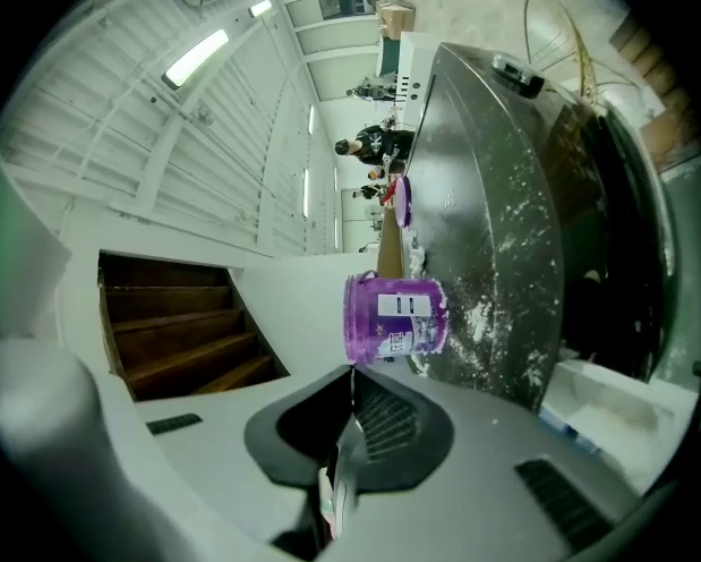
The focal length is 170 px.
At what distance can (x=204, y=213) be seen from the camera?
4.700ft

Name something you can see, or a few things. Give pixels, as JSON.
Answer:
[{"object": "detergent drawer", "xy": [608, 407]}, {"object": "thin handle", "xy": [336, 480]}]

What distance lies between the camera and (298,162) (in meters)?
3.486

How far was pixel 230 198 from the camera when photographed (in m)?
1.785

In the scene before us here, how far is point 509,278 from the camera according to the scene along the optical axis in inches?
4.53

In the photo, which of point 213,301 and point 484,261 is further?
point 213,301

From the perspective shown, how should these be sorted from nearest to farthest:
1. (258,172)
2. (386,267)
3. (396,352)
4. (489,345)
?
1. (489,345)
2. (396,352)
3. (386,267)
4. (258,172)

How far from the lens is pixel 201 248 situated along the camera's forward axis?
1.203 m

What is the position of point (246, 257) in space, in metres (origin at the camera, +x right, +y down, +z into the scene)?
(-1.220, -0.272, 1.824)

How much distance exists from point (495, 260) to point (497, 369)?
0.106m

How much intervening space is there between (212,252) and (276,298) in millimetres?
765

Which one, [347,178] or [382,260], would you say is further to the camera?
[347,178]

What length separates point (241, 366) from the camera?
1.206 metres

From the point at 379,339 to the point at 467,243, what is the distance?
183mm

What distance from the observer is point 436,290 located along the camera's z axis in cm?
27.0

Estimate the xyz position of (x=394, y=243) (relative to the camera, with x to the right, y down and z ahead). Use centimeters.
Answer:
(28.5, -24.6, 107.1)

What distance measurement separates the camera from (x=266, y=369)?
1386 millimetres

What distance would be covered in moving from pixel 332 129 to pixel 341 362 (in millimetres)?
6180
